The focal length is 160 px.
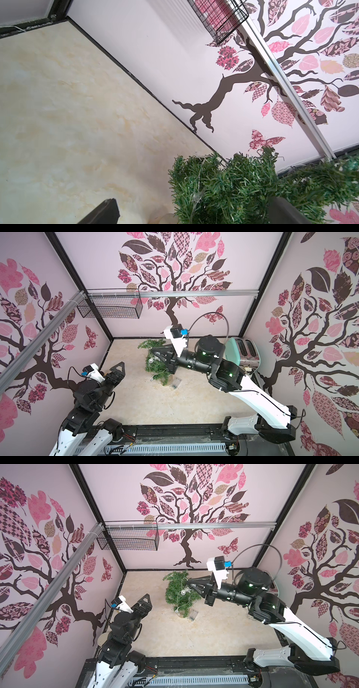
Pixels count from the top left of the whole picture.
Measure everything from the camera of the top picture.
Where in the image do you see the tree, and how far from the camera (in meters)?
(230, 203), 0.218 meters

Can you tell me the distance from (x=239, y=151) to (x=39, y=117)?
81.6 cm

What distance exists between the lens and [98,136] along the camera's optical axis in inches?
16.52

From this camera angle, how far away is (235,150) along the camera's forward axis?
0.86 m

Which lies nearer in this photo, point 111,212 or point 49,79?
point 111,212

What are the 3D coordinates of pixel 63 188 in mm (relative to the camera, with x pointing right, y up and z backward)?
(-213, -134, -319)

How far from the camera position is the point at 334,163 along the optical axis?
18.3 cm

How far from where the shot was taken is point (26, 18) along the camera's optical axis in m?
0.49

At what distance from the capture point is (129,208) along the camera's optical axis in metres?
0.38

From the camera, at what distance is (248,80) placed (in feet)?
2.09

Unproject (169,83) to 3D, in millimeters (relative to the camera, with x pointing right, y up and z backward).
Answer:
(-37, 109, -675)

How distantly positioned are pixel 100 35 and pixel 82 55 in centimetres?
11.8

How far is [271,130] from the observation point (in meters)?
0.76

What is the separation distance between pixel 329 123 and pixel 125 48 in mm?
910

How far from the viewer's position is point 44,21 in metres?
0.52

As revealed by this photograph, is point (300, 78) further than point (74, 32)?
Yes

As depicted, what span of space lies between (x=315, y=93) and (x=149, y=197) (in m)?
0.71

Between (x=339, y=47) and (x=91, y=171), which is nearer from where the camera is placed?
(x=91, y=171)
